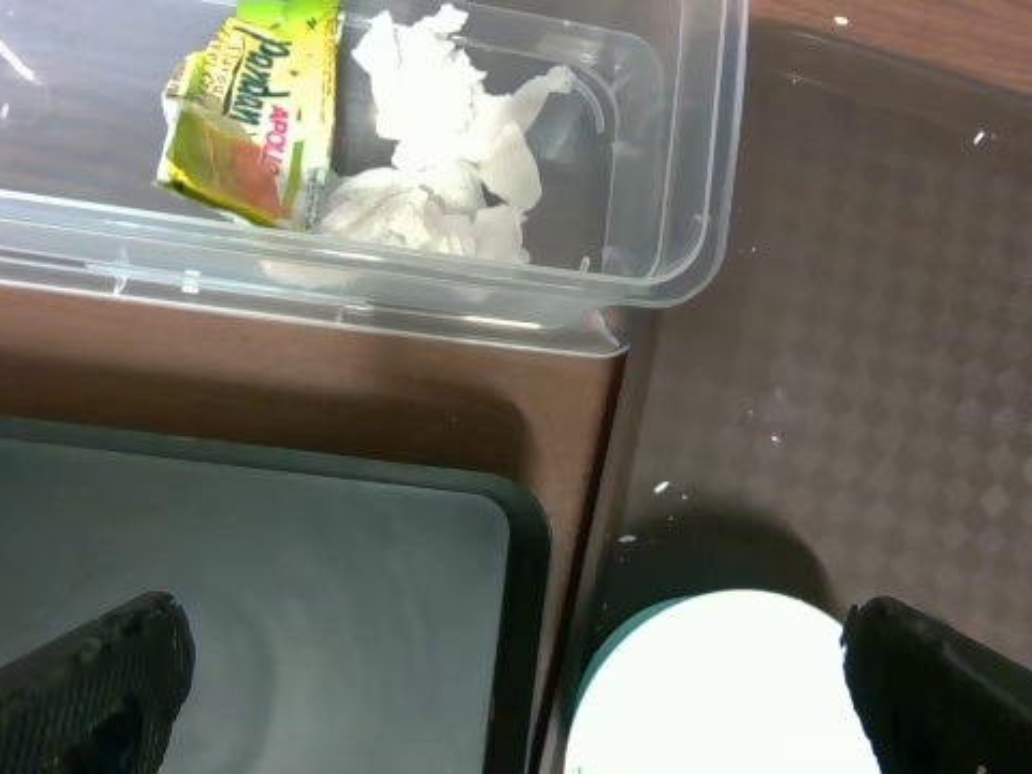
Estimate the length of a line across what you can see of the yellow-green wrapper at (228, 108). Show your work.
Real size ~ 5.7 cm
Endpoints: (163, 103), (332, 116)
Apparent size = sqrt((332 - 163)**2 + (116 - 103)**2) = 169 px
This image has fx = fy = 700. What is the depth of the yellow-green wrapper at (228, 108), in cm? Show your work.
Distance from the camera = focal length * real size / apparent size = 700 * 5.7 / 169 = 23.6 cm
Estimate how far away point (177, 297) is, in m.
0.270
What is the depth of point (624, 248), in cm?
29.0
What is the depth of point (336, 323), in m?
0.276
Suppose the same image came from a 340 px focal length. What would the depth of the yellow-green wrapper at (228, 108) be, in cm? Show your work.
Distance from the camera = focal length * real size / apparent size = 340 * 5.7 / 169 = 11.5 cm
